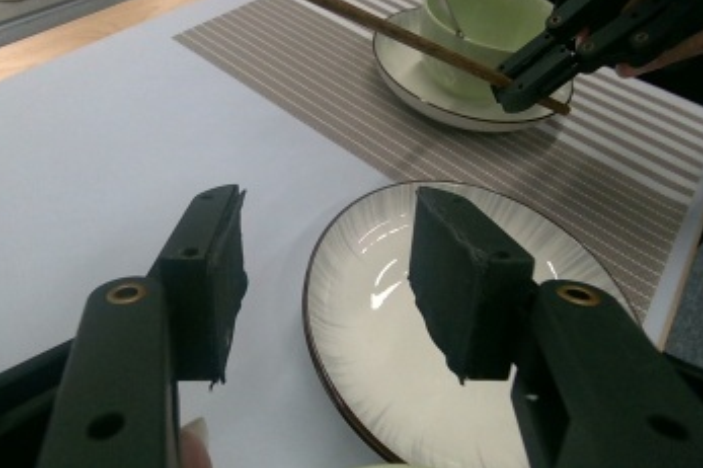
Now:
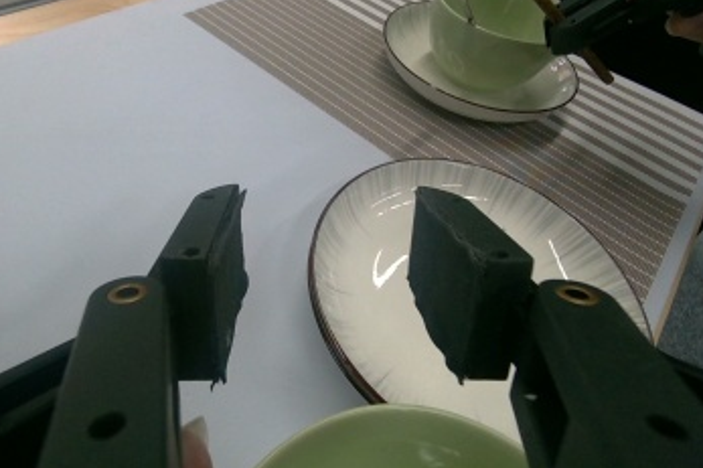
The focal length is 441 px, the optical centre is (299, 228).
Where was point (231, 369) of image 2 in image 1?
[231, 409]
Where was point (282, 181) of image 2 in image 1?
[276, 208]
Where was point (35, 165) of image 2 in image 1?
[30, 207]
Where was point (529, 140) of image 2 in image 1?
[525, 148]
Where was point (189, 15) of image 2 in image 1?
[177, 37]
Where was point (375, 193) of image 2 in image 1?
[369, 221]
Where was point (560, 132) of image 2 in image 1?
[557, 137]
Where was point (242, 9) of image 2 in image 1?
[230, 27]
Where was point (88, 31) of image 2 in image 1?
[77, 61]
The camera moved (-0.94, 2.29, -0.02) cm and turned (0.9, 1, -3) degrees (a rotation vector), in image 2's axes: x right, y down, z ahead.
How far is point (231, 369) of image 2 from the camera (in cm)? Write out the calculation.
Same point in image 1: (231, 409)
Lens distortion: small
With the camera's turn undone = (231, 409) rotated by (-0.9, -1, 3) degrees = (213, 414)
Disparity in y = 414 − 369 = 45 px
Pixels from centre = 414 − 228 = 186 px
Depth = (focal length × move down − pixels from centre × move ahead) / disparity = (441 × 2.29 − 186 × (-0.02)) / 45 = (1009.89 − (-3.72)) / 45 = 1013.61 / 45 = 22.5 cm
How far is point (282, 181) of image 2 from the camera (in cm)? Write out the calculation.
Same point in image 1: (276, 208)
Lens distortion: small
With the camera's turn undone = (276, 208) rotated by (-0.9, -1, 3) degrees = (269, 214)
Disparity in y = 214 − 181 = 33 px
Pixels from centre = 214 − 228 = -14 px
Depth = (focal length × move down − pixels from centre × move ahead) / disparity = (441 × 2.29 − (-14) × (-0.02)) / 33 = (1009.89 − 0.28) / 33 = 1009.61 / 33 = 30.6 cm
